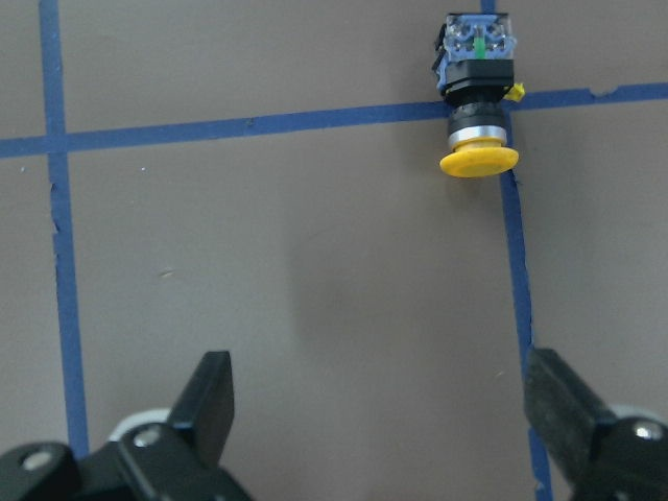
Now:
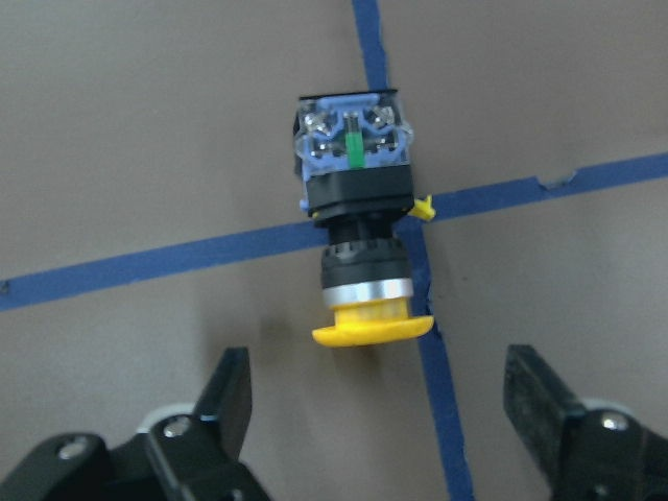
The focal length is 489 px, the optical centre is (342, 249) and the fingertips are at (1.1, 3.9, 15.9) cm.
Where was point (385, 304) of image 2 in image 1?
[490, 141]
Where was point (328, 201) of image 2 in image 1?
[460, 78]
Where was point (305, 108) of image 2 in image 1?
[450, 20]
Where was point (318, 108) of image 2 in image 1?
[458, 21]
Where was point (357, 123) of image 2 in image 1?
[482, 32]
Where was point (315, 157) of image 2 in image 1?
[455, 50]
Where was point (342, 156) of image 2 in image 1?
[472, 50]
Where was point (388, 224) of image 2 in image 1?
[495, 97]
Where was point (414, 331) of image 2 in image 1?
[508, 156]
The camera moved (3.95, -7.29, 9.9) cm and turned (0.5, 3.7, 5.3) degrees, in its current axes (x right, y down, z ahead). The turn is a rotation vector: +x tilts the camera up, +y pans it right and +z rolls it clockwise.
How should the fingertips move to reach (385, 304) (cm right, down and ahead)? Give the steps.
Match in image 1: (490, 141)
Lens distortion: small
With the camera's turn undone = (490, 141) rotated by (-0.5, -3.7, -5.3) degrees = (446, 136)
Parallax in y = 136 − 304 = -168 px
Pixels from centre = 136 − 249 = -113 px
Depth = (focal length × move down − pixels from centre × move ahead) ÷ parallax = (489 × (-7.29) − (-113) × 9.9) ÷ (-168) = (-3564.81 − (-1118.7)) ÷ (-168) = -2446.11 ÷ (-168) = 14.6 cm
Right of the camera = (x − centre x) × depth ÷ focal length = (385 − 342) × 14.6 ÷ 489 = 1.3 cm
Down from the camera = (y − centre y) × depth ÷ focal length = (304 − 249) × 14.6 ÷ 489 = 1.6 cm
Offset = (right, down, depth) − fingertips = (1.3, 1.6, 14.6) − (1.1, 3.9, 15.9) = (0.2, -2.3, -1.3) cm
Between the fingers? no
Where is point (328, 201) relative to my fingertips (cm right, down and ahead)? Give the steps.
Match in image 1: (460, 78)
Lens distortion: small
With the camera's turn undone = (460, 78) rotated by (-0.5, -3.7, -5.3) degrees = (411, 76)
Parallax in y = 76 − 201 = -125 px
Pixels from centre = 76 − 249 = -173 px
Depth = (focal length × move down − pixels from centre × move ahead) ÷ parallax = (489 × (-7.29) − (-173) × 9.9) ÷ (-125) = (-3564.81 − (-1712.7)) ÷ (-125) = -1852.11 ÷ (-125) = 14.8 cm
Right of the camera = (x − centre x) × depth ÷ focal length = (328 − 342) × 14.8 ÷ 489 = -0.4 cm
Down from the camera = (y − centre y) × depth ÷ focal length = (201 − 249) × 14.8 ÷ 489 = -1.5 cm
Offset = (right, down, depth) − fingertips = (-0.4, -1.5, 14.8) − (1.1, 3.9, 15.9) = (-1.5, -5.4, -1.1) cm
Between the fingers? no
